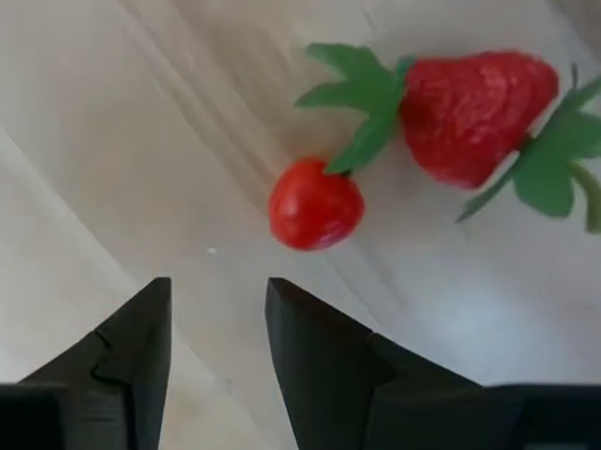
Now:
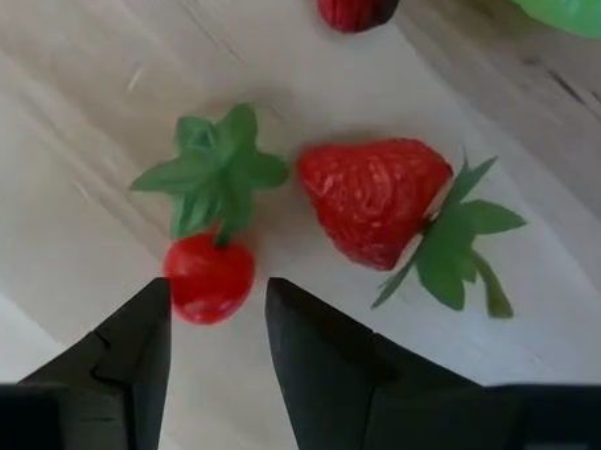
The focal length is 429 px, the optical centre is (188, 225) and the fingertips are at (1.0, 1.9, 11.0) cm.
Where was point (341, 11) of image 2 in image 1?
out of view
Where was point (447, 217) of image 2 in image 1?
[549, 135]
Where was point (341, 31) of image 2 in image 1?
out of view
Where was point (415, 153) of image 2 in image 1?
[532, 63]
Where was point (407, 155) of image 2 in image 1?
[525, 62]
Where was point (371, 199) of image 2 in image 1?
[478, 105]
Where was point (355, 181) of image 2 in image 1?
[465, 86]
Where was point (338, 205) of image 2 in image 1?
[438, 114]
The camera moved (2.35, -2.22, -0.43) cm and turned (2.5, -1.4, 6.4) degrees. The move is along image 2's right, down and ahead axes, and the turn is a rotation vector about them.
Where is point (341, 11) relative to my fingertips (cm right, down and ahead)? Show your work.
Same point in image 1: out of view, so can't triangulate
Depth by eye ≈ 9.3 cm
Right of the camera = (x − centre x) × depth / focal length = (341 − 188) × 9.3 / 429 = 3.3 cm
Down from the camera = (y − centre y) × depth / focal length = (11 − 225) × 9.3 / 429 = -4.6 cm
Offset = (right, down, depth) − fingertips = (3.3, -4.6, 9.3) − (1.0, 1.9, 11.0) = (2.3, -6.5, -1.7) cm
Between the fingers? no
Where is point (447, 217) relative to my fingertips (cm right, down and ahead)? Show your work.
Same point in image 1: (549, 135)
Lens distortion: small
With the camera's turn undone = (549, 135) rotated by (-2.5, 1.4, -6.4) degrees = (552, 112)
Parallax in x = 552 − 447 = 105 px
Pixels from centre = 552 − 188 = 364 px
Depth = (focal length × move right − pixels from centre × move ahead) / parallax = (429 × 2.35 − 364 × (-0.43)) / 105 = (1008.15 − (-156.52)) / 105 = 1164.67 / 105 = 11.1 cm
Right of the camera = (x − centre x) × depth / focal length = (447 − 188) × 11.1 / 429 = 6.7 cm
Down from the camera = (y − centre y) × depth / focal length = (217 − 225) × 11.1 / 429 = -0.2 cm
Offset = (right, down, depth) − fingertips = (6.7, -0.2, 11.1) − (1.0, 1.9, 11.0) = (5.7, -2.1, 0.1) cm
Between the fingers? no
